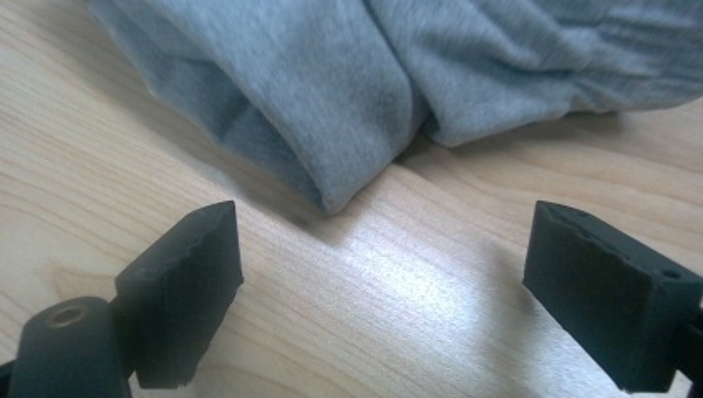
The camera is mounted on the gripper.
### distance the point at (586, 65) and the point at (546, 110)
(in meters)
0.015 m

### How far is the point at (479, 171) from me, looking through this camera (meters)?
0.124 m

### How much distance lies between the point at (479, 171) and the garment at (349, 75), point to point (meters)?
0.057 m

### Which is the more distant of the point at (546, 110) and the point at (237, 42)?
the point at (546, 110)

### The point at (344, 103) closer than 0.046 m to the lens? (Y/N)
N

